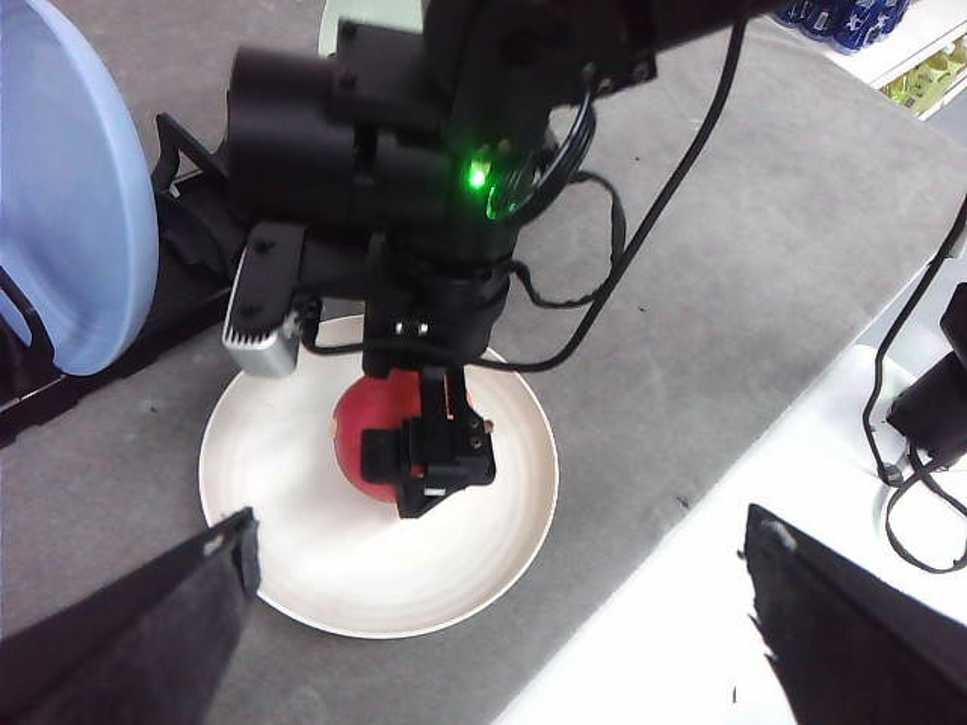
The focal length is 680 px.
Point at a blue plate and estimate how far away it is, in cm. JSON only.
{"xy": [79, 222], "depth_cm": 37.6}
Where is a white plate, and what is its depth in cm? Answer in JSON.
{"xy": [351, 570], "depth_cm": 37.4}
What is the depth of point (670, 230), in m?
0.603
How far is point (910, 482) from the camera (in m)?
0.488
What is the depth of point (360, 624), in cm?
35.2
